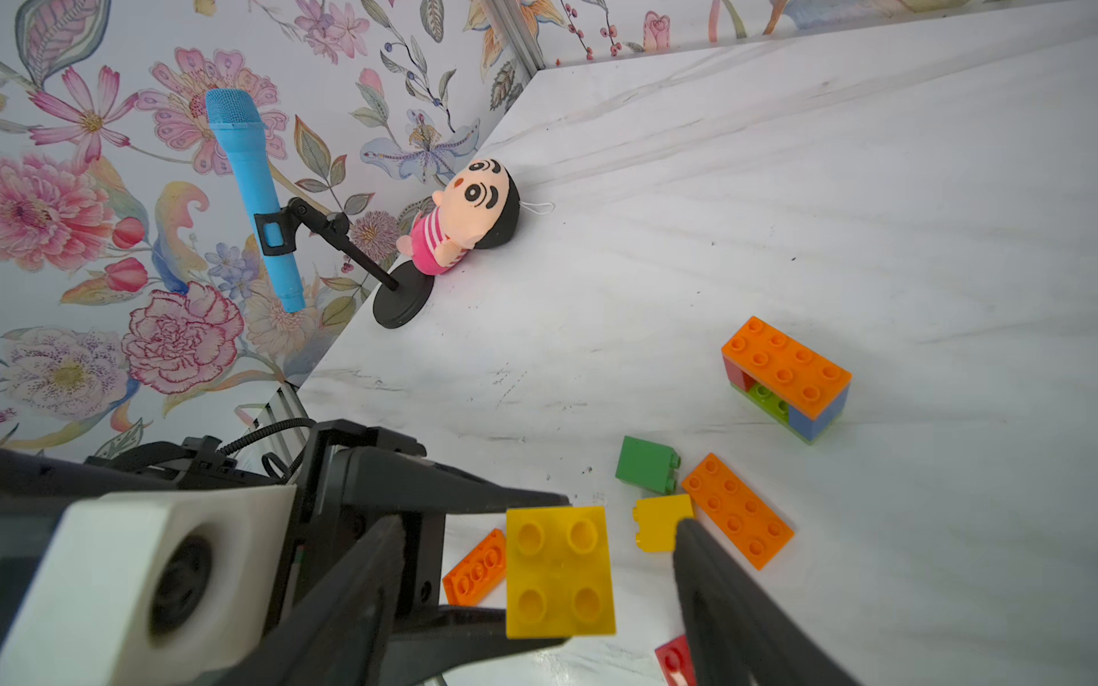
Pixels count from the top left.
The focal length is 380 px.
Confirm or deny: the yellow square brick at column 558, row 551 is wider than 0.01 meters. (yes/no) yes
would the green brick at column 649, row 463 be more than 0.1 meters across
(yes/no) no
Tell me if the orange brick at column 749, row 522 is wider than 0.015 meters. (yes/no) yes
